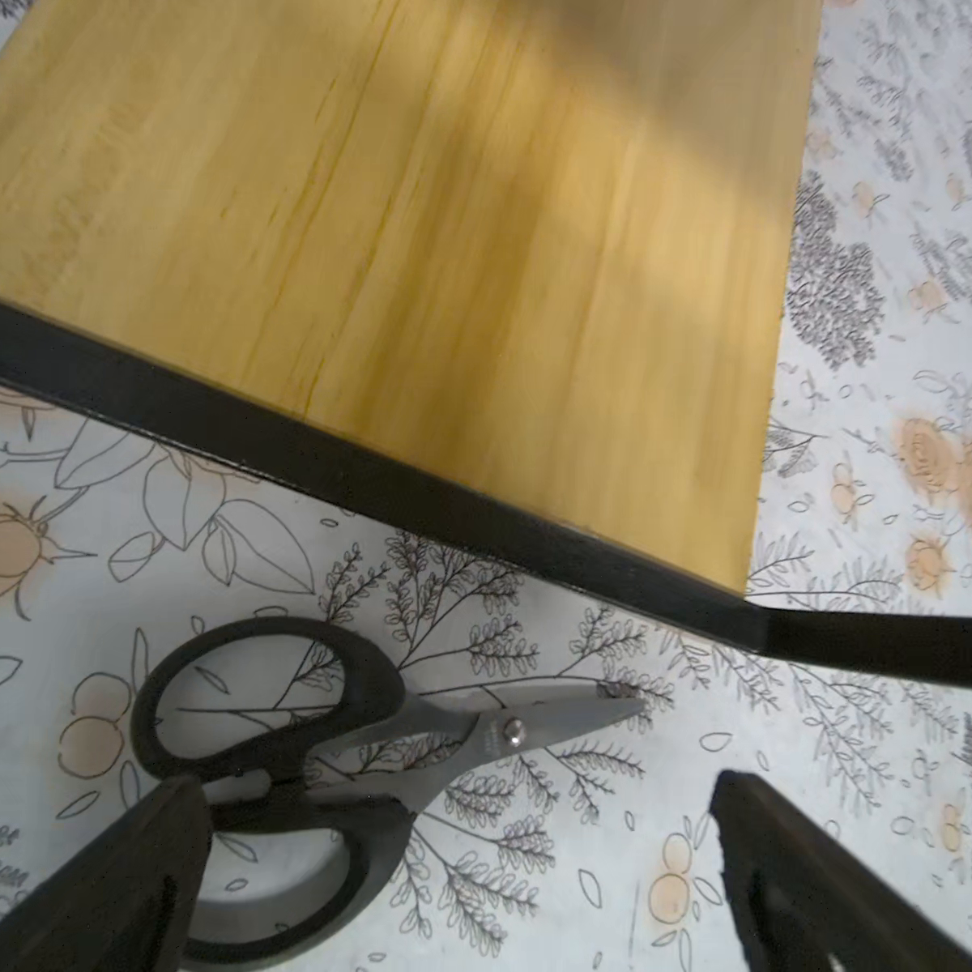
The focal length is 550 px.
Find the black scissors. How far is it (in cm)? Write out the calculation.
Pixel: (258, 933)
Opposite edges: (257, 618), (411, 831)
Apparent span = √((411 − 257)² + (831 − 618)²) = 263 px
True span ≈ 5.3 cm
Depth = focal length × true span ÷ apparent span = 550 × 5.3 ÷ 263 = 11.1 cm
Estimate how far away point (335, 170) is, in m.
0.123
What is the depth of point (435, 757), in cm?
12.3
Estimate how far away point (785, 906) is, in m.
0.074
